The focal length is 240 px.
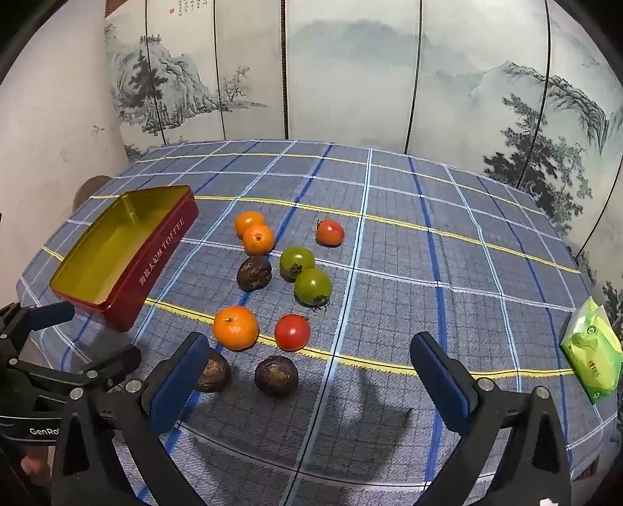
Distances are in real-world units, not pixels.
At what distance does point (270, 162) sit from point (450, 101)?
2.313 feet

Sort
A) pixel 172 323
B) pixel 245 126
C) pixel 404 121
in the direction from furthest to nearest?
pixel 245 126
pixel 404 121
pixel 172 323

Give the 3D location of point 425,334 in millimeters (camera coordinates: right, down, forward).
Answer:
(52, 32, 96)

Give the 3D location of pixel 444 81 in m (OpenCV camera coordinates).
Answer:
(0.481, -0.652, 0.561)

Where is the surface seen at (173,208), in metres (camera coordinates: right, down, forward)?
(-0.189, -0.078, 0.289)

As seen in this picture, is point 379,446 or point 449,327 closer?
point 379,446

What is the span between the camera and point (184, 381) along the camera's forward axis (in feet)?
0.254

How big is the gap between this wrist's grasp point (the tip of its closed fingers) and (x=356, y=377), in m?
0.094

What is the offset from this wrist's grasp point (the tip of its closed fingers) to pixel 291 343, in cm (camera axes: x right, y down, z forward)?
(-1.6, 3.0, 6.4)

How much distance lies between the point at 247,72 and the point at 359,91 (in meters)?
0.523

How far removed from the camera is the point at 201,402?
0.547 feet

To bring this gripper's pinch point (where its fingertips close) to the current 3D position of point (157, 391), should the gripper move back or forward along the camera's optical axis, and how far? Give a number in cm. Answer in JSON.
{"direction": "back", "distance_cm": 7.0}

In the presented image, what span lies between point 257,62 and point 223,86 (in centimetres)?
29.1

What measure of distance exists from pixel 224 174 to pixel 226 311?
0.363 m

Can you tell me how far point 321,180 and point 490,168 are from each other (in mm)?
742

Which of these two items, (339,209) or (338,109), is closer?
(339,209)

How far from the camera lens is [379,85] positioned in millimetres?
669

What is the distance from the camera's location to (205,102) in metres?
1.011

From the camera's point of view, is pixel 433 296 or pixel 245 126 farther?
pixel 245 126

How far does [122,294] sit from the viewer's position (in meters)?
0.199

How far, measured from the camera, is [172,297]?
24.3cm

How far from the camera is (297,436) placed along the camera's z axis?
0.153 meters

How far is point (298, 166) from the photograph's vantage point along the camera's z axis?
47.4cm

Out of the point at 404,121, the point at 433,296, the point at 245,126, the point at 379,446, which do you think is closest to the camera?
the point at 379,446

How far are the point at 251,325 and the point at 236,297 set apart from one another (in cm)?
5.8

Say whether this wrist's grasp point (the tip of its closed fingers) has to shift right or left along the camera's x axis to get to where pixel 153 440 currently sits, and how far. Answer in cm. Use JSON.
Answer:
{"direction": "left", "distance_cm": 4.4}

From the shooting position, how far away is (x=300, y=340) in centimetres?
19.4
